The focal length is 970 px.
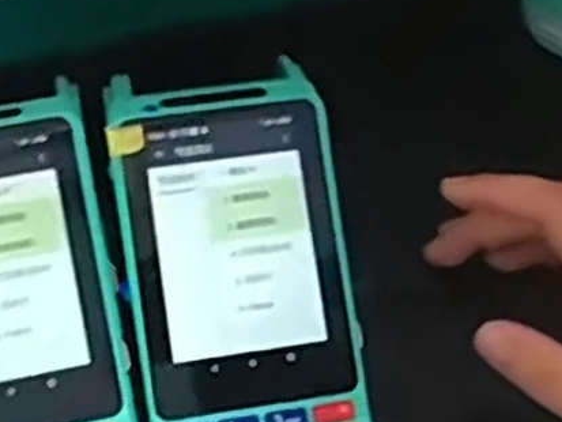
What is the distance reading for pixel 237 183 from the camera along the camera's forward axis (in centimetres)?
33.2

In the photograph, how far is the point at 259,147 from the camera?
33.5cm

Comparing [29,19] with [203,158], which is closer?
[203,158]

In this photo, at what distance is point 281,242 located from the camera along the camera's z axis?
1.086 feet

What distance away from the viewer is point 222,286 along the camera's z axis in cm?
32.8

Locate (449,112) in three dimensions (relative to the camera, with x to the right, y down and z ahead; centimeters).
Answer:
(6.6, -3.8, 38.0)

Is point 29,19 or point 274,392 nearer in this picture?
point 274,392

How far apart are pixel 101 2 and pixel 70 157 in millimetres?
126

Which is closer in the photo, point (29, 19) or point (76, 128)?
point (76, 128)

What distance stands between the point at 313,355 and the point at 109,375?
0.068m

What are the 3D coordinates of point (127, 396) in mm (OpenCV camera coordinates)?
(-50, 61, 315)

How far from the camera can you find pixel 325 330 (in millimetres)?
328

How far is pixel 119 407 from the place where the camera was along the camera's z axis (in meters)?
0.313

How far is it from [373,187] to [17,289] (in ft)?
0.461

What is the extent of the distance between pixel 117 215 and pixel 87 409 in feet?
0.211

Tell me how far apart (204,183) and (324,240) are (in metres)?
0.046

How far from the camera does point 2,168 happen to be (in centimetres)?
32.1

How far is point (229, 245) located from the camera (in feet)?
1.082

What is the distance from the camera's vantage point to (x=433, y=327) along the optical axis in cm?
36.3

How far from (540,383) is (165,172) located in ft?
0.463

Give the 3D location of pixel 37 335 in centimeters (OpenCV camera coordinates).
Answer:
(-8.0, 4.1, 31.5)
